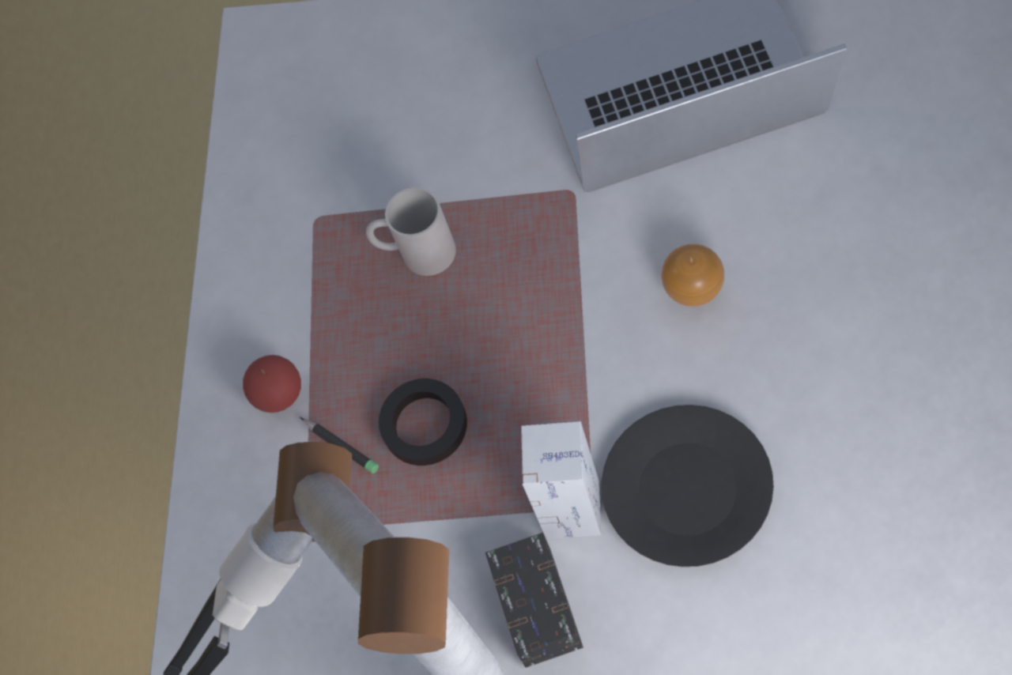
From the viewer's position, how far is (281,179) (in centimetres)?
230.5

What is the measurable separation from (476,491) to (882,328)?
563mm

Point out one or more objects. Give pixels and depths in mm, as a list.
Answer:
- marker [339,442]: 2101 mm

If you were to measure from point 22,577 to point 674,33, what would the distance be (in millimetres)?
1646

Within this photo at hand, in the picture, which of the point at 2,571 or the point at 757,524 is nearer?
the point at 757,524

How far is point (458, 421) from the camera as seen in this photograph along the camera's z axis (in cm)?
207.6

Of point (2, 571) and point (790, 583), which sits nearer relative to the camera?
point (790, 583)

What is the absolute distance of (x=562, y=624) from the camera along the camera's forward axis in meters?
1.897

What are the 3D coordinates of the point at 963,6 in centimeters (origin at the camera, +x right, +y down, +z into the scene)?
(64.1, -46.3, 224.8)

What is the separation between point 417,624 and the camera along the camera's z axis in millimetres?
1256

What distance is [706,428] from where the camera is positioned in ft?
6.668

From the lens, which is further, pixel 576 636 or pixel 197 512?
pixel 197 512

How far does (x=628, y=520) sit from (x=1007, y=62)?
834 millimetres

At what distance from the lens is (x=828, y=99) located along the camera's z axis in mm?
2160

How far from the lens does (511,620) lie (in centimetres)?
190.8

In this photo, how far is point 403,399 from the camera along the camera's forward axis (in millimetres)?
2103

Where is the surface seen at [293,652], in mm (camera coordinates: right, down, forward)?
(-265, 394, 2006)

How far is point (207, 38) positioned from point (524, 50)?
1.390 meters
